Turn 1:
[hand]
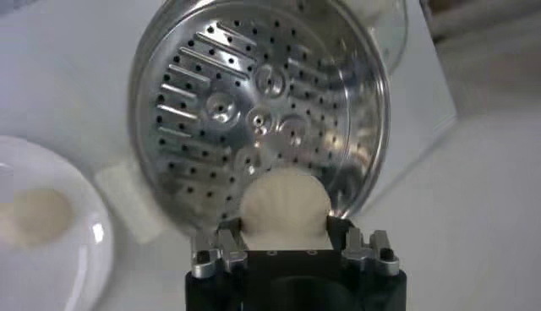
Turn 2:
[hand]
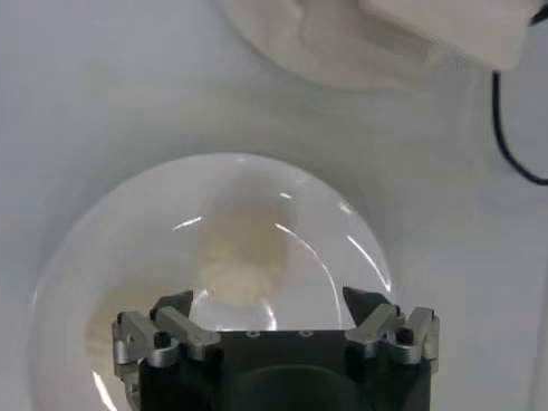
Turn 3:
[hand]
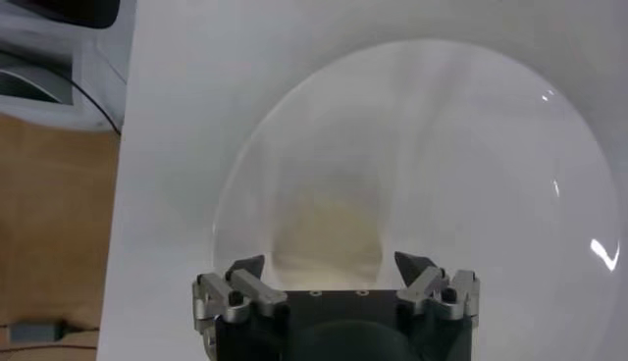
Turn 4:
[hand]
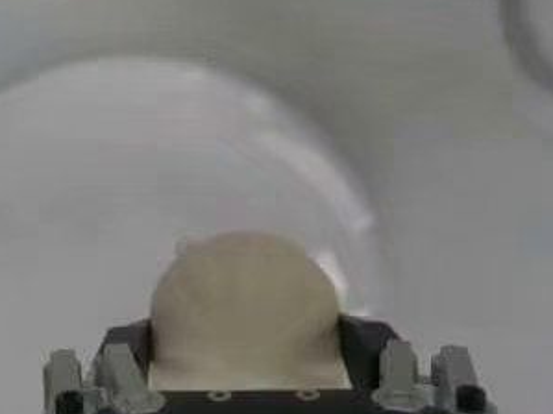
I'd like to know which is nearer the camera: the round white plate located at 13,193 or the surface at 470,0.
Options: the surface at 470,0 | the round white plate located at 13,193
the round white plate located at 13,193
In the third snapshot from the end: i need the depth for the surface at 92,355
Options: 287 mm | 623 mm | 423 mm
287 mm
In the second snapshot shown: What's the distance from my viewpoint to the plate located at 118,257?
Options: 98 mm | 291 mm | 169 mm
291 mm
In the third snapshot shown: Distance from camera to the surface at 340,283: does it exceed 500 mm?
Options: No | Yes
No
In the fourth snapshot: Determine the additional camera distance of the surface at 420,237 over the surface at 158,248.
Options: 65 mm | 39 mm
65 mm
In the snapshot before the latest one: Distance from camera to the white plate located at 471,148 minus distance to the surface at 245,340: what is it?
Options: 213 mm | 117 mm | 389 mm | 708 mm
117 mm
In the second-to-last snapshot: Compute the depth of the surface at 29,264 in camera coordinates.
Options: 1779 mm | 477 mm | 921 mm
921 mm
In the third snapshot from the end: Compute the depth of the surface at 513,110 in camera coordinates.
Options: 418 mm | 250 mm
418 mm
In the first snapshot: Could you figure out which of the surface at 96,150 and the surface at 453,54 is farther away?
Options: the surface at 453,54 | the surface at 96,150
the surface at 453,54
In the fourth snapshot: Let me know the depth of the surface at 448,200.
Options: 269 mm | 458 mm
458 mm
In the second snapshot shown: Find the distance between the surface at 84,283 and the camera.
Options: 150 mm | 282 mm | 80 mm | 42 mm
282 mm
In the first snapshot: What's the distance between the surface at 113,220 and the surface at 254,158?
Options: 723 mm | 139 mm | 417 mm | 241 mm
241 mm
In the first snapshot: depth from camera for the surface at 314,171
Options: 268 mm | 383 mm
383 mm
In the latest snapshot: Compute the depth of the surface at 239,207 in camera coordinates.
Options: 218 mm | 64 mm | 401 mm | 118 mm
401 mm
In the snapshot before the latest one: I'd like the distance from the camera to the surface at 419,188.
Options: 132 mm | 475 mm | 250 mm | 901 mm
250 mm
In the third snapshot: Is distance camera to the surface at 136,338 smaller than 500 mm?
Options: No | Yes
Yes
